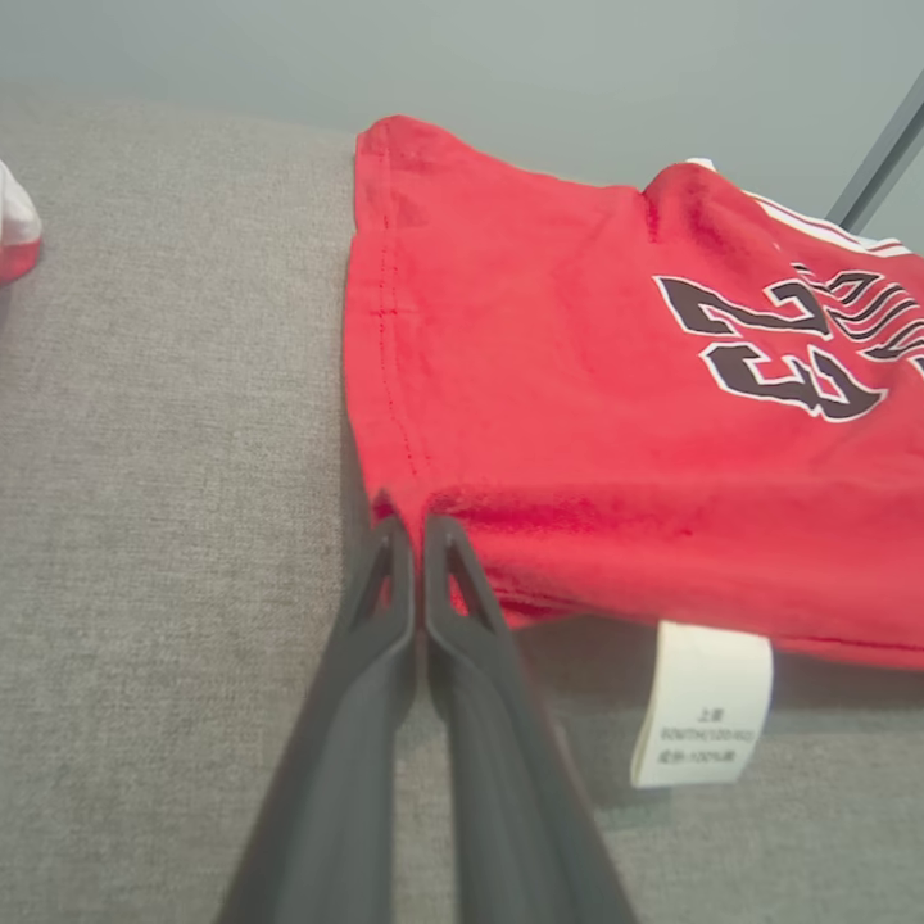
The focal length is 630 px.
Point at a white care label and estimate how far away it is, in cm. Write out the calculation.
Position in the image: (712, 675)
Endpoints: (690, 783), (720, 631)
Size in pixels = sqrt((720 - 690)**2 + (783 - 631)**2) = 155 px
Physical size ~ 3.0 cm
Depth = focal length * physical size / size in pixels = 630 * 3.0 / 155 = 12.2 cm
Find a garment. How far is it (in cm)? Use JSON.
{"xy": [752, 438], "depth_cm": 21.8}
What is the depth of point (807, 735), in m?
0.16
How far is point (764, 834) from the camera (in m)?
0.15
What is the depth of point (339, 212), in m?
0.27
